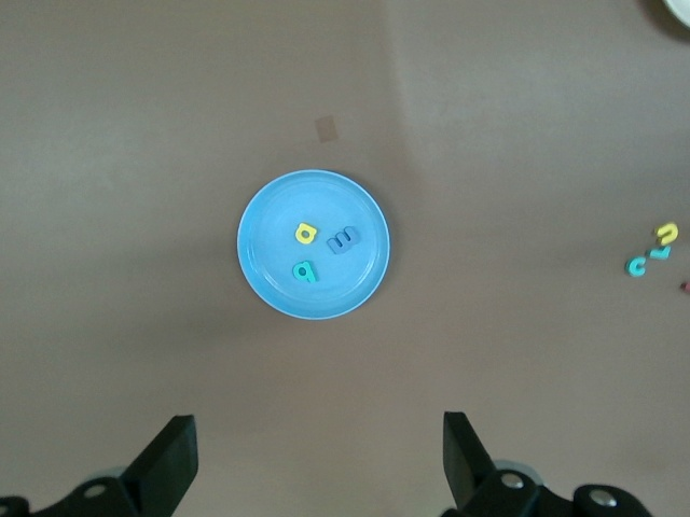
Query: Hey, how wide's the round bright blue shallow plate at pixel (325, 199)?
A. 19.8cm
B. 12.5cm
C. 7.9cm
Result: A.
